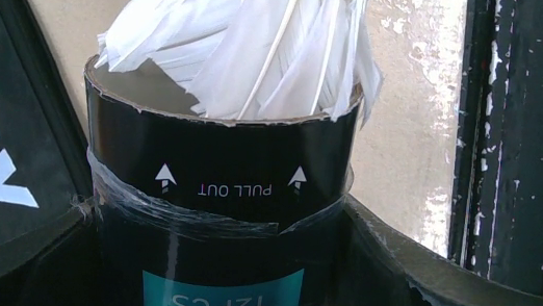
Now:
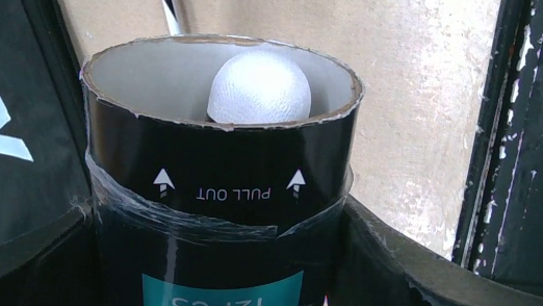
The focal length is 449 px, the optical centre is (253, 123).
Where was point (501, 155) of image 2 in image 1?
[483, 167]
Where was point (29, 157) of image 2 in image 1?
[35, 204]
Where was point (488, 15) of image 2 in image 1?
[455, 34]
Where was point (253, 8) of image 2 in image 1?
hidden
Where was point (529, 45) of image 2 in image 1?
[498, 59]
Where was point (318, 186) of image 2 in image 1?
on the gripper
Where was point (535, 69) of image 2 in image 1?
[506, 81]
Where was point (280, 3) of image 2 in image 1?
hidden
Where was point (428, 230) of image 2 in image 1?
hidden
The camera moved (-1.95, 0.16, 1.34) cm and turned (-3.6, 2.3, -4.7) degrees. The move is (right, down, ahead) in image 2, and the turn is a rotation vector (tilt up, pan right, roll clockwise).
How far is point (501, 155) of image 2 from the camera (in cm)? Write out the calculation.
Match in image 1: (483, 167)
Lens distortion: small
Without the rotation = (483, 167) rotated by (3.6, -2.3, 4.7) degrees = (456, 156)
Parallax in x = 456 - 501 = -45 px
Pixels from centre = 456 - 253 = 203 px
Depth = (focal length · move right - pixels from centre · move ahead) / parallax = (449 · (-1.95) - 203 · 1.34) / (-45) = (-875.55 - 272.02) / (-45) = -1147.57 / (-45) = 25.5 cm
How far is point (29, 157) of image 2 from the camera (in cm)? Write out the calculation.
Match in image 1: (35, 204)
Lens distortion: small
Without the rotation = (35, 204) rotated by (3.6, -2.3, 4.7) degrees = (9, 158)
Parallax in x = 9 - 29 = -20 px
Pixels from centre = 9 - 253 = -244 px
Depth = (focal length · move right - pixels from centre · move ahead) / parallax = (449 · (-1.95) - (-244) · 1.34) / (-20) = (-875.55 - (-326.96)) / (-20) = -548.59 / (-20) = 27.4 cm
